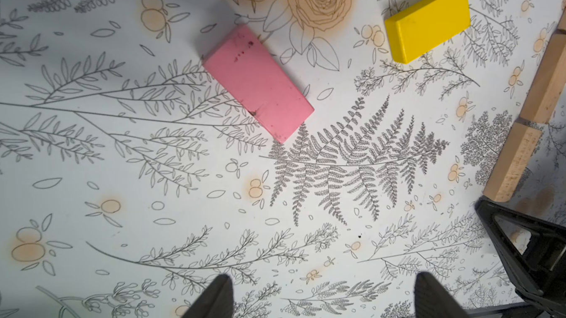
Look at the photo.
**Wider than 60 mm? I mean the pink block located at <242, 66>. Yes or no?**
No.

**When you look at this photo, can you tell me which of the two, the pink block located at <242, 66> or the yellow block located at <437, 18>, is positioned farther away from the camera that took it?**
yellow block

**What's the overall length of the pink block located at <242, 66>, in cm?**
6

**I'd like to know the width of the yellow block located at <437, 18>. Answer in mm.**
31

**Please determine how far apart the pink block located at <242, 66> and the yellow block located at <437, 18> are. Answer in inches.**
5

